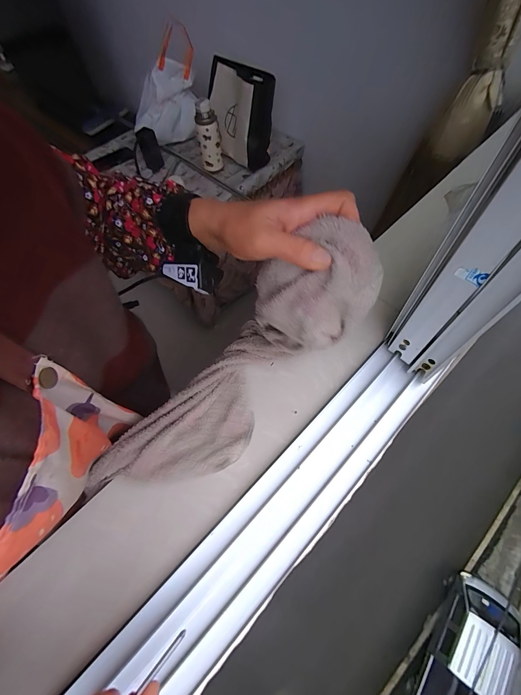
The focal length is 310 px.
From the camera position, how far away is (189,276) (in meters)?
0.313

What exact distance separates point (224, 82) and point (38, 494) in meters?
1.416

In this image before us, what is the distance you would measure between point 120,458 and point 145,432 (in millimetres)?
31

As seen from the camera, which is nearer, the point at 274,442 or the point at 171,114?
the point at 274,442

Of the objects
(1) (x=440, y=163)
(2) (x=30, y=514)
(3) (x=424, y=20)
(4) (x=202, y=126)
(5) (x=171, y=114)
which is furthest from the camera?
(5) (x=171, y=114)

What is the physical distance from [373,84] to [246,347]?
1.066 metres

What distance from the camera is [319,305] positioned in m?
0.245

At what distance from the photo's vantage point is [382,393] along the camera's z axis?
34.8 centimetres

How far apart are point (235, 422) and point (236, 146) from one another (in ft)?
4.127

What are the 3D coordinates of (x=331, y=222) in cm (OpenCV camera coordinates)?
(5.5, -9.7, 23.7)

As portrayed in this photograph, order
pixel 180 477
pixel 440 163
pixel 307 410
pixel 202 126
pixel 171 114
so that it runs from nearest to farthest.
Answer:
pixel 180 477 < pixel 307 410 < pixel 440 163 < pixel 202 126 < pixel 171 114

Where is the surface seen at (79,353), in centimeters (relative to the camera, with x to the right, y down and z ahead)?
(-14.8, 0.5, 25.0)

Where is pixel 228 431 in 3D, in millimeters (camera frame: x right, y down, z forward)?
(-33, 87, 315)

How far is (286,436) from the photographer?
318 mm

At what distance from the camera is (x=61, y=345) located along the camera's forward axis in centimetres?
23.1

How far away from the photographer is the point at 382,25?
707 mm

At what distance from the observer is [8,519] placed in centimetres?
19.0

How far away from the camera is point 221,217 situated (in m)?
0.268

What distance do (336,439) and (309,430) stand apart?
29 millimetres

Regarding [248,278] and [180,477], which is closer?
[180,477]

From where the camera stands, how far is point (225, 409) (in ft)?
1.081

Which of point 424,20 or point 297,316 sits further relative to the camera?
point 424,20

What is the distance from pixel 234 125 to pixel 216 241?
119.7cm
